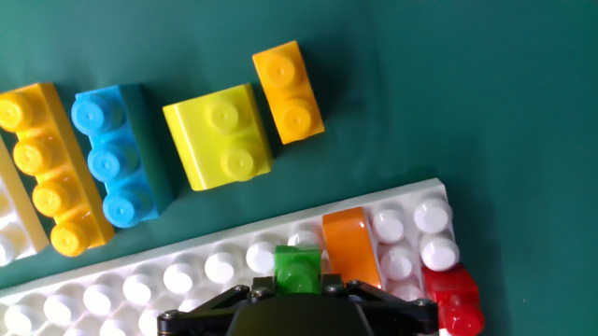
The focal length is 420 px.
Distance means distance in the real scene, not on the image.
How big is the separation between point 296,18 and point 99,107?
149 mm

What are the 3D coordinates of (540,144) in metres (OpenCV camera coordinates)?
(0.188, -0.023, 0.335)

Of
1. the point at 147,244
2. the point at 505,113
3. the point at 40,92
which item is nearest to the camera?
the point at 40,92

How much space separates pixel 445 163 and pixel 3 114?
32.3 centimetres

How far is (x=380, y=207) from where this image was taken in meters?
0.320

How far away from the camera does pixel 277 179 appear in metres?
0.341

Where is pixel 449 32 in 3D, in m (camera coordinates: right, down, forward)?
(0.109, -0.105, 0.312)

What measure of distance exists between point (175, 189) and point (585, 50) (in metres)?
0.333

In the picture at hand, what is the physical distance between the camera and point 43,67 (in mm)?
316

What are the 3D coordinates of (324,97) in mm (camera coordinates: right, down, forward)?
(17, -59, 324)

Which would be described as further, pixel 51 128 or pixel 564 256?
pixel 564 256

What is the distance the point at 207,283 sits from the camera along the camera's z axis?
0.328 metres

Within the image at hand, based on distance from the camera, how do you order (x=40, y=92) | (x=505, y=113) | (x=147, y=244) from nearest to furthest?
(x=40, y=92) < (x=505, y=113) < (x=147, y=244)

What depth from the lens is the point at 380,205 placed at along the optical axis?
32.2 centimetres

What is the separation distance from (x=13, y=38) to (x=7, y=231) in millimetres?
144

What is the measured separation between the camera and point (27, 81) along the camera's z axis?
0.319 metres

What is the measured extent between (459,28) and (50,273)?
38.3 cm

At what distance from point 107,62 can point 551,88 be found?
0.336m

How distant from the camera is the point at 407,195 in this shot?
0.320 metres

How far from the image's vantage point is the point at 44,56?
0.314 m

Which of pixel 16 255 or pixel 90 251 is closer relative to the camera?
pixel 16 255

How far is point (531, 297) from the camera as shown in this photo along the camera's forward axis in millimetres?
369
